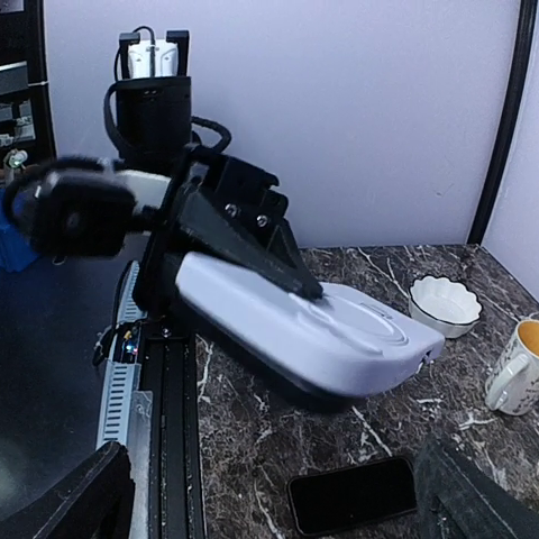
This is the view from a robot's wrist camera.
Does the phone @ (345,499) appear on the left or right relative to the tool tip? right
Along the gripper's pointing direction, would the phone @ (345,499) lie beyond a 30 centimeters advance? no
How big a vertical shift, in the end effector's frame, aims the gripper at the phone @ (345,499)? 29.3 centimeters down
